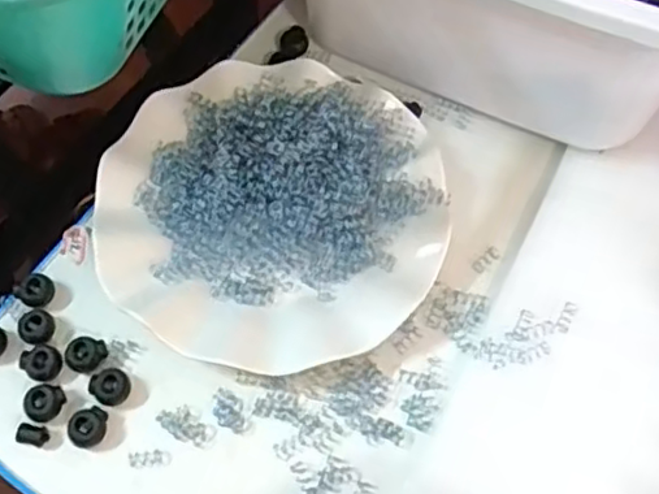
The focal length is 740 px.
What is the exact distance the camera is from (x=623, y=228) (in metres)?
0.418

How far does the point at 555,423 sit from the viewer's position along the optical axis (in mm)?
365

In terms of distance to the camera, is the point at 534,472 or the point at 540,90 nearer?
the point at 534,472

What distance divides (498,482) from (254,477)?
11.2 cm

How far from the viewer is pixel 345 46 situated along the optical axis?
1.490 ft

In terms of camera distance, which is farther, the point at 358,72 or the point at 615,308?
the point at 358,72

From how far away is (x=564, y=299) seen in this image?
393 mm

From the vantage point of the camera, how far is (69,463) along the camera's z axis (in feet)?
1.155

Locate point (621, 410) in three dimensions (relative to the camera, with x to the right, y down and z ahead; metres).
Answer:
(0.138, 0.077, 0.369)

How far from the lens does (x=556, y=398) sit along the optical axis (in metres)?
0.369

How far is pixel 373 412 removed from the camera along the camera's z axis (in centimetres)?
37.0

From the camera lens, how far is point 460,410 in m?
0.369

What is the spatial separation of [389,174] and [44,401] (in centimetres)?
21.2

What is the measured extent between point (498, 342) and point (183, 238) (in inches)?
6.69

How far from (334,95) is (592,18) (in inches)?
5.51

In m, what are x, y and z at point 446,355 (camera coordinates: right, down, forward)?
(0.059, 0.055, 0.386)

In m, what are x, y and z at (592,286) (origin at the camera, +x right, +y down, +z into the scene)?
(0.135, 0.020, 0.398)

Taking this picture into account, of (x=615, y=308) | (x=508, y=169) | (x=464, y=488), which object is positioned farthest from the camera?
(x=508, y=169)

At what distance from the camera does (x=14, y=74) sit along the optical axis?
30.5 cm

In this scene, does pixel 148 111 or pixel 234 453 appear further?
pixel 148 111

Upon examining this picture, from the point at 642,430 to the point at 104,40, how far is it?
0.302 m

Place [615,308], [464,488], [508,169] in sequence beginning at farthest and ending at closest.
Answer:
[508,169] > [615,308] > [464,488]

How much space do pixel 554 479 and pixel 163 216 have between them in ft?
0.759
